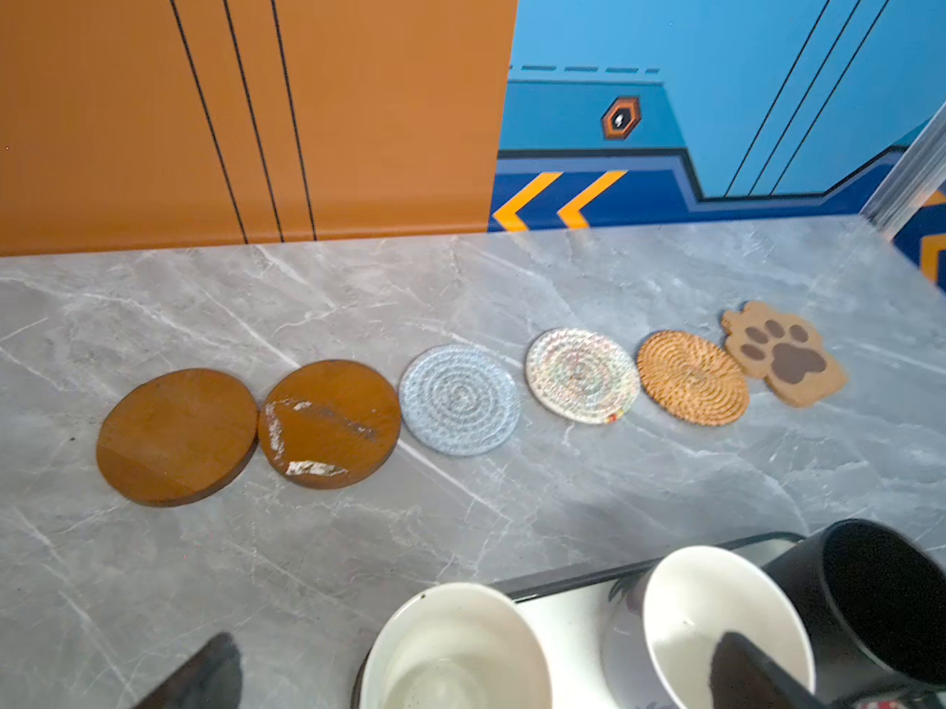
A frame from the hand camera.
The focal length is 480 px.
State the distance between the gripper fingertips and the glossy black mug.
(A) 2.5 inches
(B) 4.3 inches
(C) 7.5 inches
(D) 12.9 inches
D
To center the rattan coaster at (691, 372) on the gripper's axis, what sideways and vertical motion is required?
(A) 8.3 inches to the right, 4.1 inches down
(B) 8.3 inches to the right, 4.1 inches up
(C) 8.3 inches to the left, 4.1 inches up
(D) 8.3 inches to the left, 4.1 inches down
A
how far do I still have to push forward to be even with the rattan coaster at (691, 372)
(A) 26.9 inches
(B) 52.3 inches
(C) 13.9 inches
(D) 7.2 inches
C
